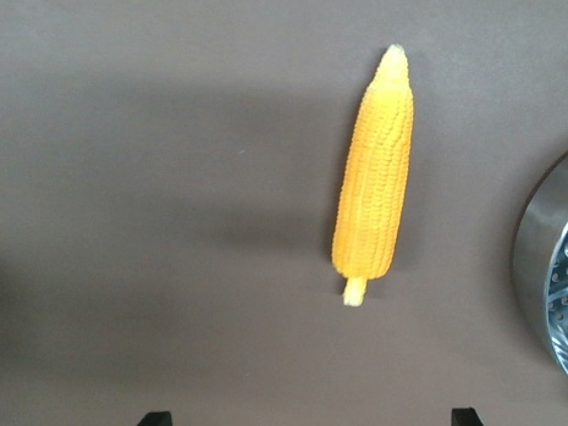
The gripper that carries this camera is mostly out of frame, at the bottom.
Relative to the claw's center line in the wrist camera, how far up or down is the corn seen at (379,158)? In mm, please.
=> up: 101 mm
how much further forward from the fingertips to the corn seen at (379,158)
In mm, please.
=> 197 mm
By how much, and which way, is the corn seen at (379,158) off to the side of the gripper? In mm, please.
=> right: 38 mm
